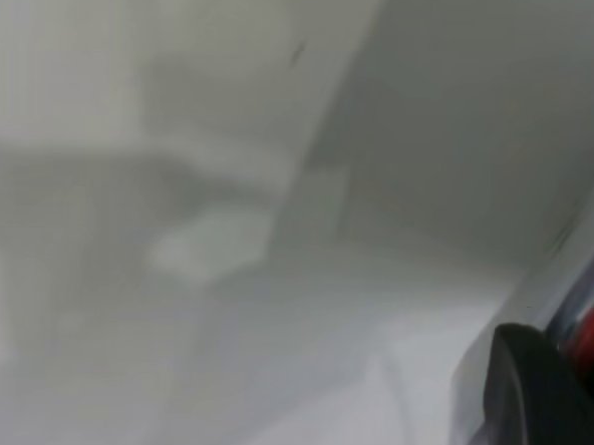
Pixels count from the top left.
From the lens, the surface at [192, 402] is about 223 mm away.
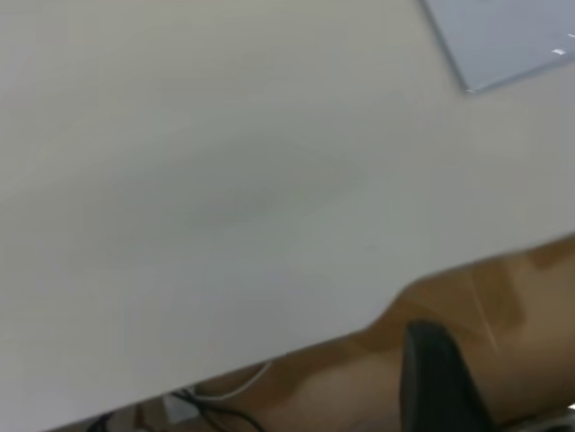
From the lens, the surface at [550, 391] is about 1197 mm away.
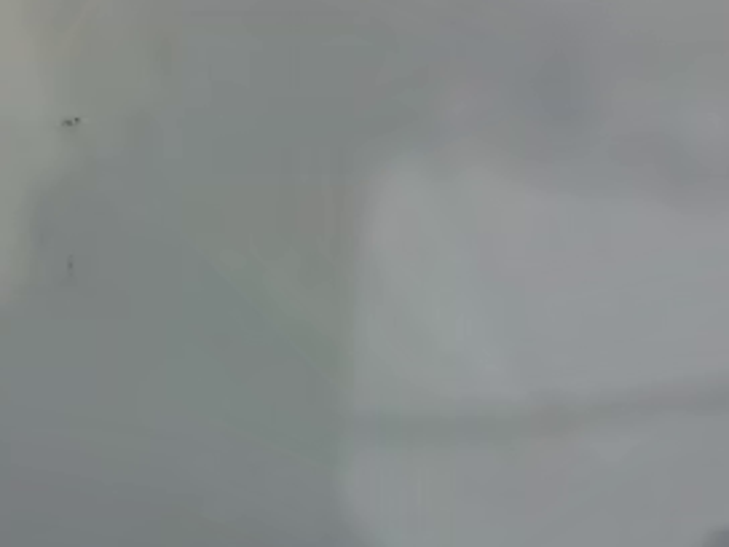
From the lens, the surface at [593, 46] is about 393 mm away.
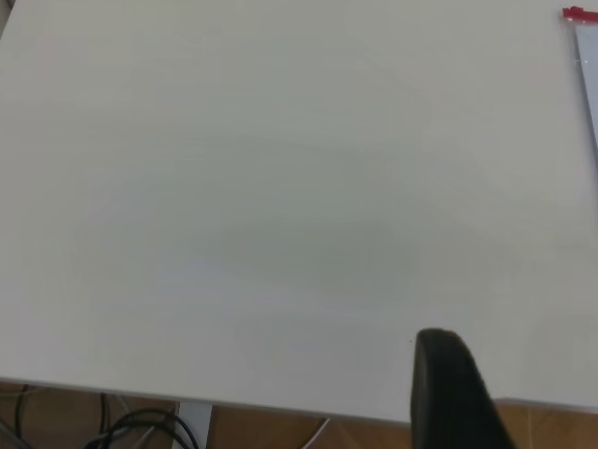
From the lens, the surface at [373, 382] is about 438 mm away.
